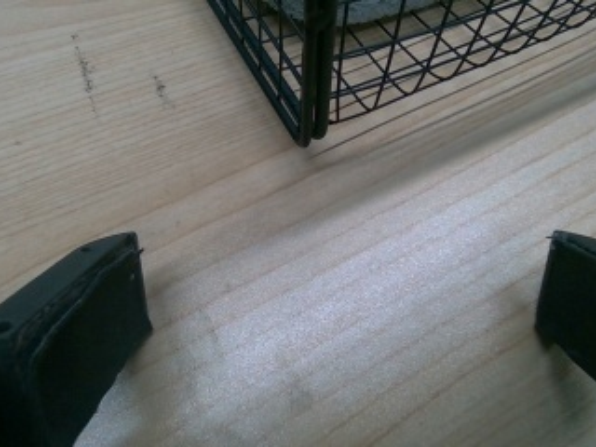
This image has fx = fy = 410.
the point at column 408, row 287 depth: 100 millimetres.
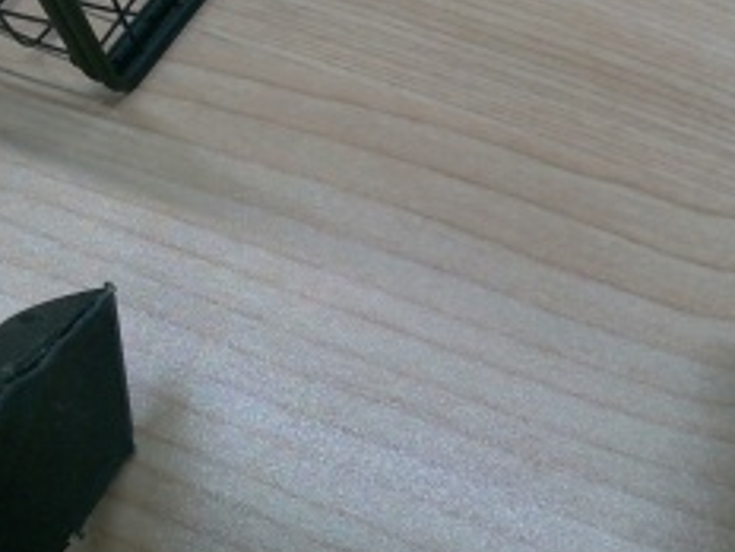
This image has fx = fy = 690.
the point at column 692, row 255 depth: 107 millimetres.
